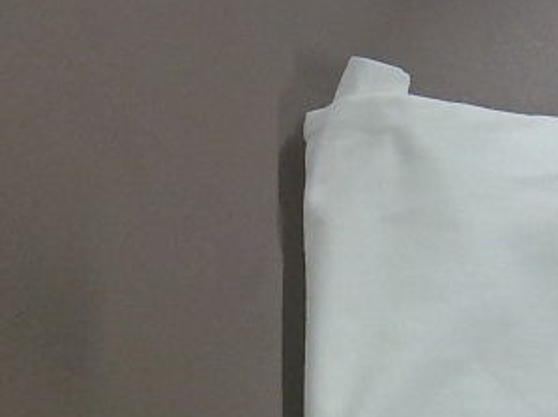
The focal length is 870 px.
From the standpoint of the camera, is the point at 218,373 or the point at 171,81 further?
the point at 171,81

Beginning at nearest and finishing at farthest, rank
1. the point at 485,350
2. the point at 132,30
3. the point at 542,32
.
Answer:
1. the point at 485,350
2. the point at 132,30
3. the point at 542,32

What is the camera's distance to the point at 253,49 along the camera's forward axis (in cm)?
37.3

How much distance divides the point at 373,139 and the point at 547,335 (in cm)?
10.4

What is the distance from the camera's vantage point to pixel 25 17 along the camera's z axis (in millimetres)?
361

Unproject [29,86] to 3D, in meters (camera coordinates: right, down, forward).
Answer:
(-0.101, -0.049, 0.350)

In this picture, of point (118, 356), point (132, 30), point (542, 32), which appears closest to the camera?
point (118, 356)

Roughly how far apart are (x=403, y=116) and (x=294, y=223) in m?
0.067

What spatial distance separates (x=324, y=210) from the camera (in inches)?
13.86

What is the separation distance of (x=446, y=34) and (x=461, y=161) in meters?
0.060

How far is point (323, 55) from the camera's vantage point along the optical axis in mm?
377

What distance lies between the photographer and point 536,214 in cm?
36.7

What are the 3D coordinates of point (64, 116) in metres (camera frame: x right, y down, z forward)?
(-0.086, -0.037, 0.348)

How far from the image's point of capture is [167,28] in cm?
36.9

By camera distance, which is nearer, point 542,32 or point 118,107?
point 118,107

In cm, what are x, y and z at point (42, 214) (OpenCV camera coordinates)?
(-9.1, 0.2, 33.2)

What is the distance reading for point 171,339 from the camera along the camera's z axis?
0.323 meters

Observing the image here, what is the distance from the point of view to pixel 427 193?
1.190ft

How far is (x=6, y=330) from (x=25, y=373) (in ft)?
0.058

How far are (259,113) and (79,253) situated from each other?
0.095 m

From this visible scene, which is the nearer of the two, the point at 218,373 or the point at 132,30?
the point at 218,373

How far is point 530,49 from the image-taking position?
39.6cm

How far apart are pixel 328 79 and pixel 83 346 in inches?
5.98
